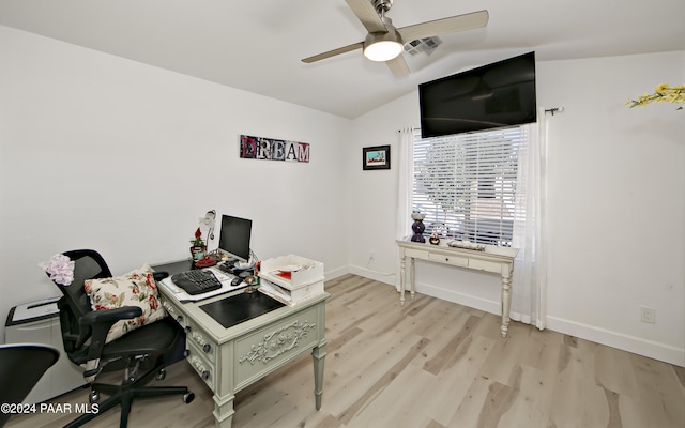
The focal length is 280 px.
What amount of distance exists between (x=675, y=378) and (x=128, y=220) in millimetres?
4376

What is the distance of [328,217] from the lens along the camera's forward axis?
4.03 metres

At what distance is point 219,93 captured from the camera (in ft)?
9.07

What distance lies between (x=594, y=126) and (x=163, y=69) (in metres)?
3.82

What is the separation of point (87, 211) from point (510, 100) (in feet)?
12.3

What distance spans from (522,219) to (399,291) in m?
1.68

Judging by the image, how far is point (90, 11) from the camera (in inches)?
67.6

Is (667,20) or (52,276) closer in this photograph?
(52,276)

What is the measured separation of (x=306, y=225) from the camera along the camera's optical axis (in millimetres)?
3742

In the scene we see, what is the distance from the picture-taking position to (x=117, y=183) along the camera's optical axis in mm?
2211

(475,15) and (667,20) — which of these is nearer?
(475,15)

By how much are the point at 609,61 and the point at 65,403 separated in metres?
4.83

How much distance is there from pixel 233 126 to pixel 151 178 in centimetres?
95

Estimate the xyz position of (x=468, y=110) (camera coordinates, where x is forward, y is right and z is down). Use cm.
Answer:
(293, 133, -109)

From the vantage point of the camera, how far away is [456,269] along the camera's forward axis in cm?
333

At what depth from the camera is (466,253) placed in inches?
112

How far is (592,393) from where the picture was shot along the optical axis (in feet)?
6.24

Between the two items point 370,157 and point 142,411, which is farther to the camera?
point 370,157

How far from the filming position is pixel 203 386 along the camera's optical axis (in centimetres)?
194

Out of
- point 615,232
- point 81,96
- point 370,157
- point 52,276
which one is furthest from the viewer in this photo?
point 370,157

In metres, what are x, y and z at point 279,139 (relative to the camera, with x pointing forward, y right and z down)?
(3.33, -0.75, -0.89)

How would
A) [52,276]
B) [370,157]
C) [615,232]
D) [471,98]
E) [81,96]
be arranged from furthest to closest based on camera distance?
[370,157], [471,98], [615,232], [81,96], [52,276]

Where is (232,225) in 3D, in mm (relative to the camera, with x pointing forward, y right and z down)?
(2242, -888, 91)
